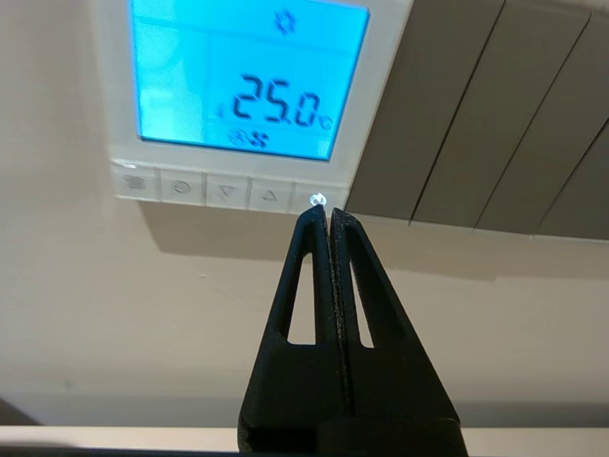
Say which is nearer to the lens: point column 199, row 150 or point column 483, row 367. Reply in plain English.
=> Of point column 199, row 150 and point column 483, row 367, the lower depth value goes to point column 199, row 150.
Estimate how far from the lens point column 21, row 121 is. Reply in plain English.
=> The distance between the camera and point column 21, row 121 comes out to 142 mm.
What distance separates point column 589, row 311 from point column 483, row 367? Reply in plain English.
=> The 3D distance between point column 589, row 311 and point column 483, row 367 comes to 77 mm.
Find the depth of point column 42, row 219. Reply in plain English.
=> Measured from the camera, point column 42, row 219 is 172 mm away.
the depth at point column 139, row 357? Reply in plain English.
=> The distance between the camera and point column 139, row 357 comes out to 249 mm.
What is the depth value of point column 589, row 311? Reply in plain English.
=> The camera sees point column 589, row 311 at a depth of 256 mm.
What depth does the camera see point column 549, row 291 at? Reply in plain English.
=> The camera is separated from point column 549, row 291 by 237 mm.
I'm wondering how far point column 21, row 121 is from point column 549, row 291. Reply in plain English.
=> The vector from point column 549, row 291 to point column 21, row 121 has a length of 268 mm.
